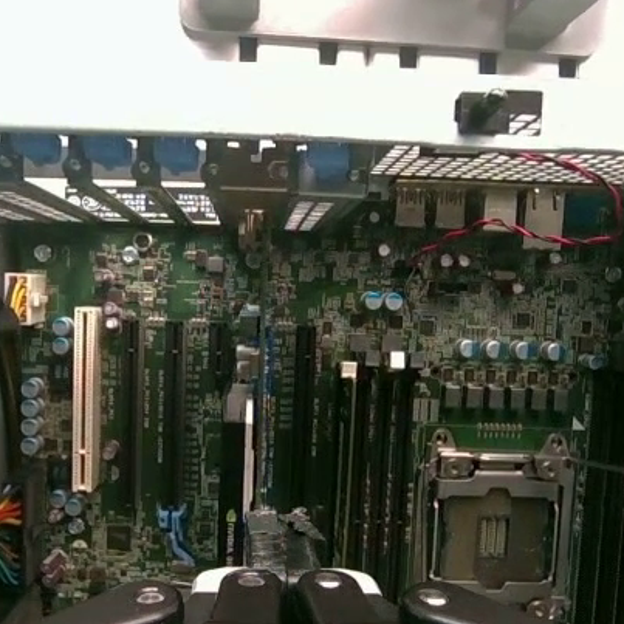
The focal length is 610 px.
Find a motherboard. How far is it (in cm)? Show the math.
Location: (363, 381)
Edge pixels: (23, 399), (591, 413)
Size in pixels = √((591 − 23)² + (413 − 399)²) = 568 px
Physical size ≈ 27.2 cm
Depth = focal length × physical size ÷ size in pixels = 610 × 27.2 ÷ 568 = 29.2 cm
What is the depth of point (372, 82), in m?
0.14
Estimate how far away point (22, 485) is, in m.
0.27
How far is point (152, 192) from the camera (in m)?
0.19
